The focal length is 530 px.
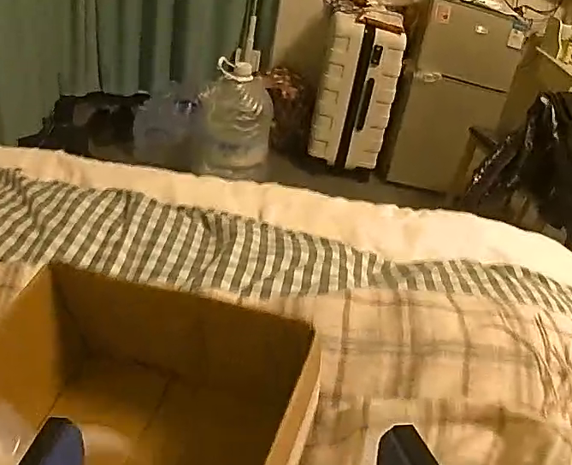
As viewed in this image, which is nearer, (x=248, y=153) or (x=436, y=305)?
(x=436, y=305)

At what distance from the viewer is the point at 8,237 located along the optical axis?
508mm

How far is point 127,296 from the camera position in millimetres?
370

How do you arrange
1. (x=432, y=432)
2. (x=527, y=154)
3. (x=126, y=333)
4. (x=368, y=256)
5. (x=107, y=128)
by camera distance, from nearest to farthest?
(x=432, y=432) < (x=126, y=333) < (x=368, y=256) < (x=527, y=154) < (x=107, y=128)

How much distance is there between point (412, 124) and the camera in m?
1.979

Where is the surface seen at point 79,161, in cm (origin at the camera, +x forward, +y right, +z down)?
(78.9, -32.5, -11.9)

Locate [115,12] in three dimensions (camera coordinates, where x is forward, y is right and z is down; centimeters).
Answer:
(216.5, -74.2, -102.0)

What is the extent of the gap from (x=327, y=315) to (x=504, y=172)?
110.0 centimetres

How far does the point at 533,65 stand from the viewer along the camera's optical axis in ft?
6.482

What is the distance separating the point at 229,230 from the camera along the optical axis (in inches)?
23.50

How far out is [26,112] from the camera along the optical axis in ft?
6.152

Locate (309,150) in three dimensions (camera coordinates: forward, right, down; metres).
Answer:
(2.072, 0.097, -0.323)

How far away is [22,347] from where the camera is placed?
354mm

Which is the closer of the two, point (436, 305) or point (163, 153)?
point (436, 305)

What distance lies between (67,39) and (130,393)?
86.17 inches

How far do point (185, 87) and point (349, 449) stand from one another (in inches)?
83.21

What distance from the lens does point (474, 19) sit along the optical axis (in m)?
1.765

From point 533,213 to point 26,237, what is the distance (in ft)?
4.324

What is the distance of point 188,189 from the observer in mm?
774

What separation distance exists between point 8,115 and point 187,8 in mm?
907

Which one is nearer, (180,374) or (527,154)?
(180,374)

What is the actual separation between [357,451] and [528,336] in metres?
0.190

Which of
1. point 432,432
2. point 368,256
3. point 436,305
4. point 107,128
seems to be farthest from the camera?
point 107,128
